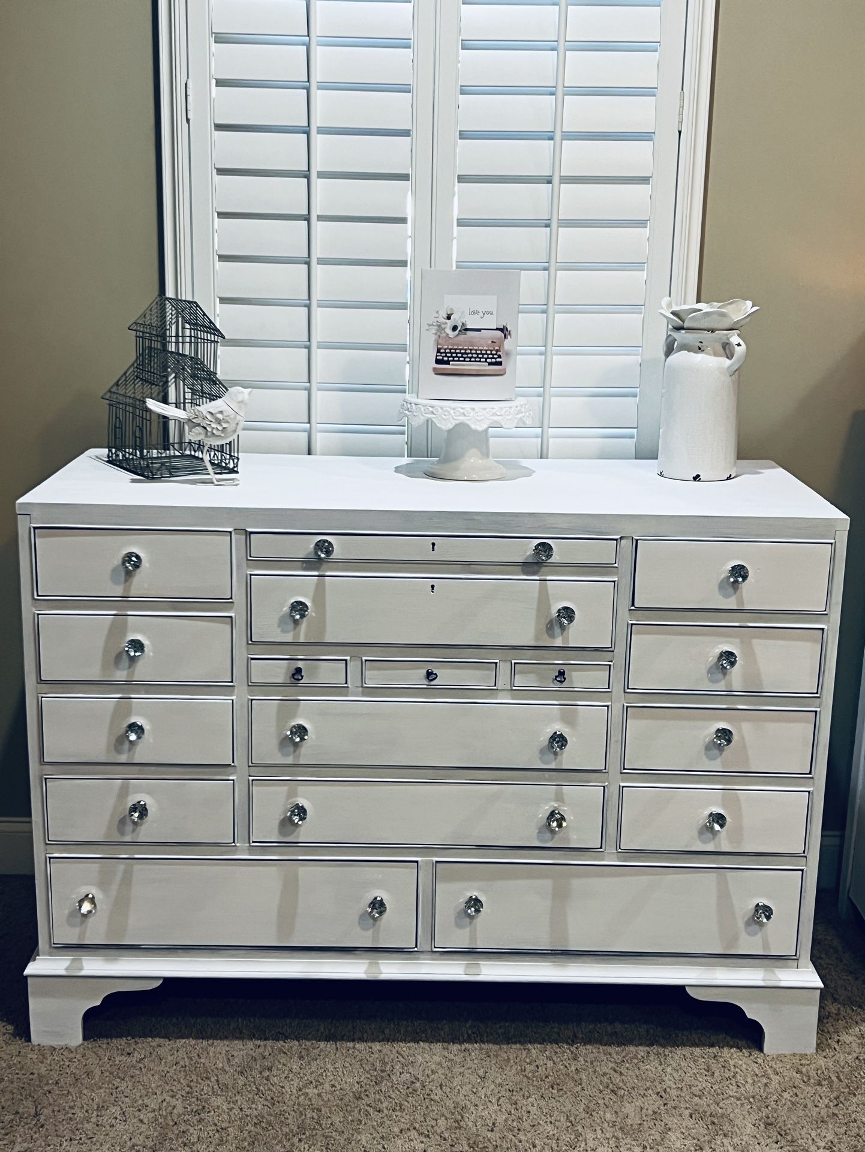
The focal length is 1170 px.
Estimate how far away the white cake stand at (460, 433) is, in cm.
215.6
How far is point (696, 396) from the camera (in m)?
2.168
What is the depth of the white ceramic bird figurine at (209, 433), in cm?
210.5
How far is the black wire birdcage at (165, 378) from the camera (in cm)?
231.1
